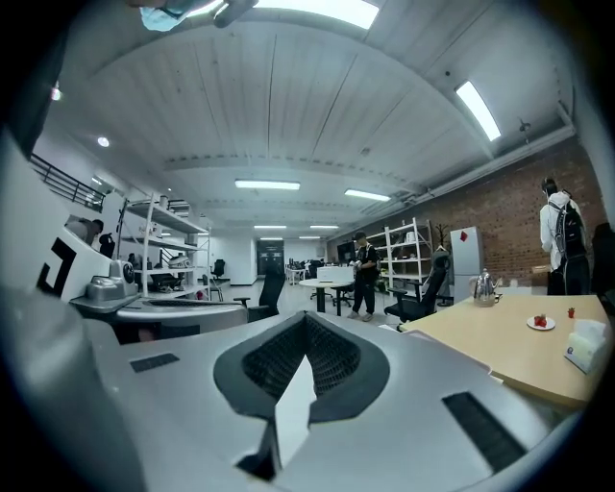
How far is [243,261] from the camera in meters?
5.726

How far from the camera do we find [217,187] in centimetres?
296.4

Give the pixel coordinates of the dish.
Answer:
(530, 324)

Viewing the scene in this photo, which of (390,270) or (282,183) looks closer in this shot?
(282,183)

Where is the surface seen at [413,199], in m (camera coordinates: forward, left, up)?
(3.131, -2.689, 1.098)

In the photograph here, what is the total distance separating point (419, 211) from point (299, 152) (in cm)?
338.7

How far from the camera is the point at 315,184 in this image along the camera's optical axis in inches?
125.12

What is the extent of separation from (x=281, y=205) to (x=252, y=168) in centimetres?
192.6

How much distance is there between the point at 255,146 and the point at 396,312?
299.8 cm

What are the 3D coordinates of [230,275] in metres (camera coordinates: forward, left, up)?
(5.660, 3.296, -1.393)

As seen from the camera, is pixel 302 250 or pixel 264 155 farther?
pixel 302 250

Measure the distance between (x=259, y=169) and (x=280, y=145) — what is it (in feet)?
1.845

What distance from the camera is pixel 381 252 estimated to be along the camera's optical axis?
14.925 feet

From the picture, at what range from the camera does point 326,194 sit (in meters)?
3.743

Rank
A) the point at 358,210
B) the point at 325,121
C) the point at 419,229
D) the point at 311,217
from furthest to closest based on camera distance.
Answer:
the point at 311,217 > the point at 358,210 > the point at 419,229 > the point at 325,121

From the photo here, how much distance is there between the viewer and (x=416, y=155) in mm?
2016

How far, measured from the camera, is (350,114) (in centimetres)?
143.5

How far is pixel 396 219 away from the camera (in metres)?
4.090
